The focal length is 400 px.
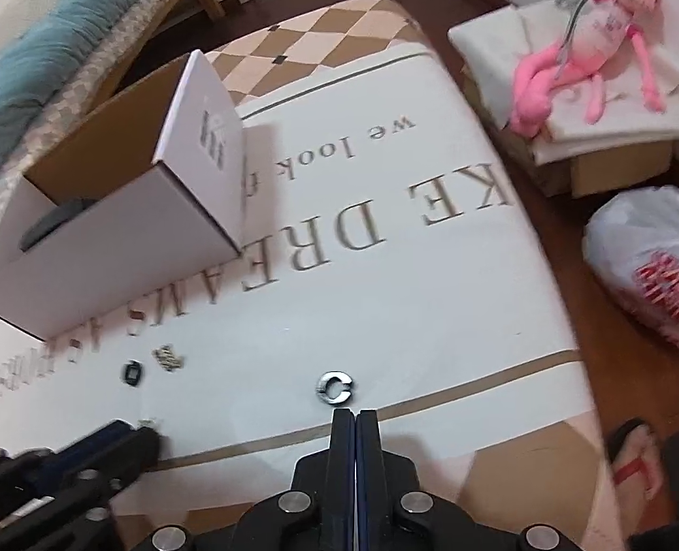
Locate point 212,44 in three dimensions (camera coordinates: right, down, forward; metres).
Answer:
(-0.606, -1.119, 1.639)

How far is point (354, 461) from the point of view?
9.3 cm

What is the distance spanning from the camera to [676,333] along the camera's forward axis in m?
0.416

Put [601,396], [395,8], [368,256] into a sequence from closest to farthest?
[368,256]
[395,8]
[601,396]

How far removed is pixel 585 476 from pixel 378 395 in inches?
3.34

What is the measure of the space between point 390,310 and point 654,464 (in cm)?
53.6

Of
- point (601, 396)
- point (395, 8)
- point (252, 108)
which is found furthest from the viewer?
point (601, 396)

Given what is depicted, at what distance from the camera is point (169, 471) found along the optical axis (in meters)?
0.157

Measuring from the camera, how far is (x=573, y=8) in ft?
1.878

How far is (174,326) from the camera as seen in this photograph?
0.198 m

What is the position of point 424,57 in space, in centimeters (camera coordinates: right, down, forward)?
(5.9, -15.9, 25.6)

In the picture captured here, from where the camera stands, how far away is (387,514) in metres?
0.073

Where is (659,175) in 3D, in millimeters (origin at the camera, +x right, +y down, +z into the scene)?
(595, -210, 566)

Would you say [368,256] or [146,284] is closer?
[368,256]

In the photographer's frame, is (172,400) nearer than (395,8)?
Yes

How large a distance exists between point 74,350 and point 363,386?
194mm

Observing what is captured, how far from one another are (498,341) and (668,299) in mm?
412

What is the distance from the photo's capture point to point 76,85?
673mm

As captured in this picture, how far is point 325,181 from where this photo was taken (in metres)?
0.215

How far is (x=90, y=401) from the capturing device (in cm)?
19.3

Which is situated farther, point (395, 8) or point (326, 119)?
point (395, 8)

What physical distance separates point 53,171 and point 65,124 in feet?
1.735

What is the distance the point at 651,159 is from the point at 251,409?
0.713 metres
